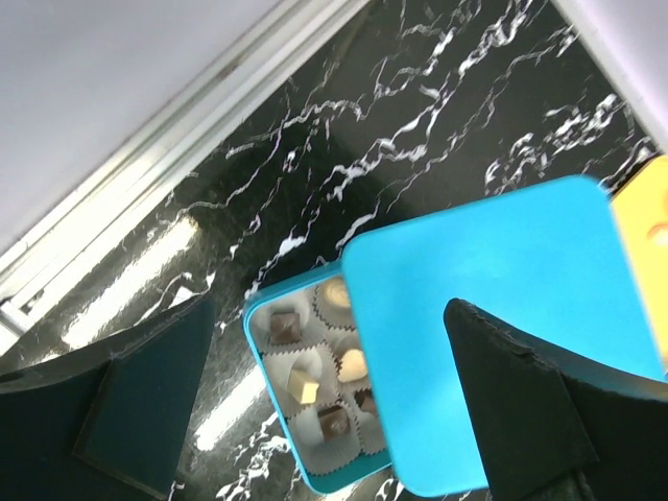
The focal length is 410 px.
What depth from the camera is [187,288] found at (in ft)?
1.22

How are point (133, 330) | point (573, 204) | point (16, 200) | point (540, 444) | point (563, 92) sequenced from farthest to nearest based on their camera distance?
point (563, 92) > point (16, 200) > point (573, 204) > point (133, 330) > point (540, 444)

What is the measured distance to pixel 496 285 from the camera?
0.26 m

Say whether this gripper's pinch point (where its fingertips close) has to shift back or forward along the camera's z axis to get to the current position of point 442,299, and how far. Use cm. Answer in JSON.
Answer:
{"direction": "forward", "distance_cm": 11.7}

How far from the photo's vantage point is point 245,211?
1.245 feet

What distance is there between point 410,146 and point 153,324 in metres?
0.36

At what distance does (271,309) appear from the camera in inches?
14.32

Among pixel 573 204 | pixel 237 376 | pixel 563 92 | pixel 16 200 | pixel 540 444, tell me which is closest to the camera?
pixel 540 444

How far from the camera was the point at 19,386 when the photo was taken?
63 millimetres

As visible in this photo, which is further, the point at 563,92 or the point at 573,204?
the point at 563,92

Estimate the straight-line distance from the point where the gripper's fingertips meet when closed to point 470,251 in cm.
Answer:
14.9

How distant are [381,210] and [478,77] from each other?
180mm

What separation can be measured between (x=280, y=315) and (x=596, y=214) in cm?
25.5

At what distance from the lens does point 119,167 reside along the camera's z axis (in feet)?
1.17

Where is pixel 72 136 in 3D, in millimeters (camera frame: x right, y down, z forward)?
(-194, -87, 297)

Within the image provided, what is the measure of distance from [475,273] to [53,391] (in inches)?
9.53

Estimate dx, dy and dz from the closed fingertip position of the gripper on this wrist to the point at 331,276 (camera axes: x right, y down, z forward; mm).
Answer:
(-2, -1, 201)

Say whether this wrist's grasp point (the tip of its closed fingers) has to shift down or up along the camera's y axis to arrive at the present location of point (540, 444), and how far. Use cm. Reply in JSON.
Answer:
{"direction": "down", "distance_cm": 2.0}

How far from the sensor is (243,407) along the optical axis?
0.39m

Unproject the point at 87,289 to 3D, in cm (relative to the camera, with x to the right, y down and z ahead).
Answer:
(-21.6, 3.1, 35.0)

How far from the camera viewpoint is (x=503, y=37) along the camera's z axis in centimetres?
43.7

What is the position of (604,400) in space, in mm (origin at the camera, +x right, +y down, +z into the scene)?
(42, 23, 63)

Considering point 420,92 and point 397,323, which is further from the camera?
point 420,92

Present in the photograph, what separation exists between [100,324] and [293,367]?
0.571 feet

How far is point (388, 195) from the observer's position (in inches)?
16.26

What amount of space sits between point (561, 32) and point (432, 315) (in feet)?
1.30
